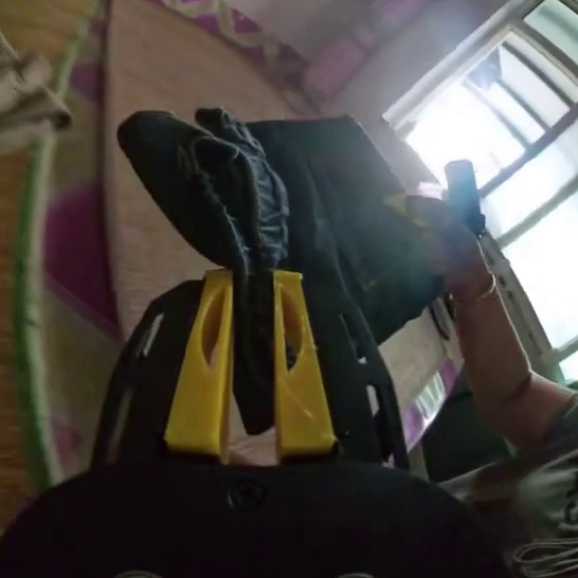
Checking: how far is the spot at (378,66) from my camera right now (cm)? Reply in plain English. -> 183.8 centimeters or so.
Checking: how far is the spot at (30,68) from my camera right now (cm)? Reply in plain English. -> 24.4 centimeters or so.
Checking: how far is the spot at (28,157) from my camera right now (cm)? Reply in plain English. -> 27.1 centimeters or so.
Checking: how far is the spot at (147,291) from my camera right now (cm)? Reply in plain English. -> 35.9 centimeters or so.
